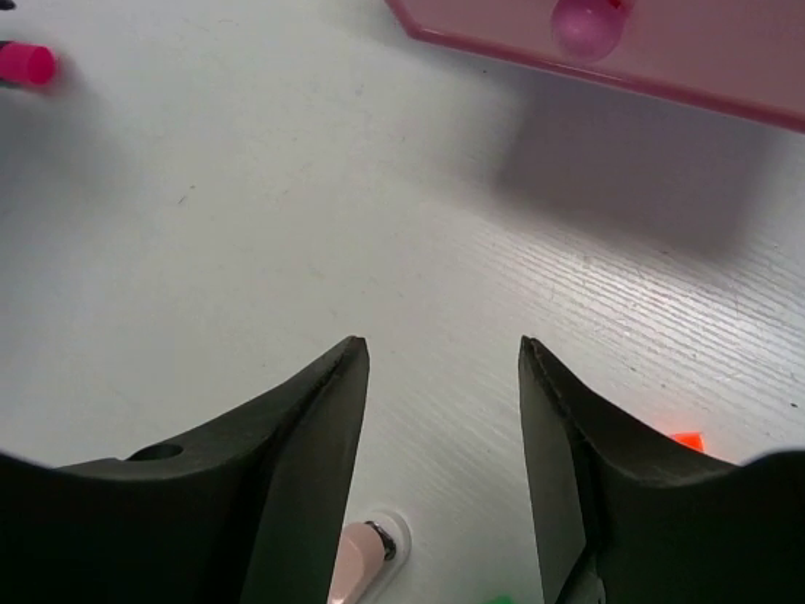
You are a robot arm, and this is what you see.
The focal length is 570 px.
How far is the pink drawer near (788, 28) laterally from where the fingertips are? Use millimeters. right by 80 millimeters
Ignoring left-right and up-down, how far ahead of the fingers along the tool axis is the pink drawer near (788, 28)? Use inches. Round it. 2 inches
